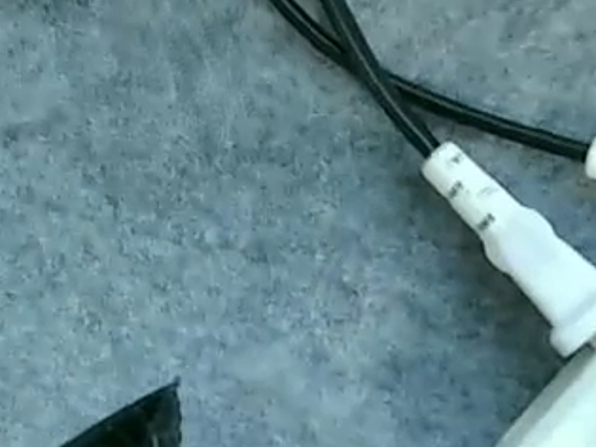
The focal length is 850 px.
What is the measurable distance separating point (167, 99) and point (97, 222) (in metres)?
0.031

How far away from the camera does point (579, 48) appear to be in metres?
0.173

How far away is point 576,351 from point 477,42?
64 mm

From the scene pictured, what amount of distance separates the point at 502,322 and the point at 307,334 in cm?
3.9

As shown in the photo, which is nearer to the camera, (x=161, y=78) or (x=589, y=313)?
(x=589, y=313)

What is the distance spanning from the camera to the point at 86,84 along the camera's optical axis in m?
0.191

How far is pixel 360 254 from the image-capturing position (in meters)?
0.178

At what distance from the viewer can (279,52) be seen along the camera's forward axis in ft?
0.603

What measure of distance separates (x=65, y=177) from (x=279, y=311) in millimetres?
58

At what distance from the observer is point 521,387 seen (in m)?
0.171

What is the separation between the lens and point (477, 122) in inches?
6.86

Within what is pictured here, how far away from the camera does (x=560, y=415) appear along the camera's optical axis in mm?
141

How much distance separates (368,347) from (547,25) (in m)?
0.071

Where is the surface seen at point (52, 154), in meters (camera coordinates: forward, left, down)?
(0.192, 0.056, -0.016)

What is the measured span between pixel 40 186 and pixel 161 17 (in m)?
0.046

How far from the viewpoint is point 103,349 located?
18.7cm

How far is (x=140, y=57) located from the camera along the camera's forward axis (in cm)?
18.9

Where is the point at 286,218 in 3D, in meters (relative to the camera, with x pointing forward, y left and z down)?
(0.181, 0.002, -0.001)

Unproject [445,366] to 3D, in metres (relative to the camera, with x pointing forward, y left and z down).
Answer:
(0.174, -0.030, 0.029)

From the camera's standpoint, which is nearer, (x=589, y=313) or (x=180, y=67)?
(x=589, y=313)
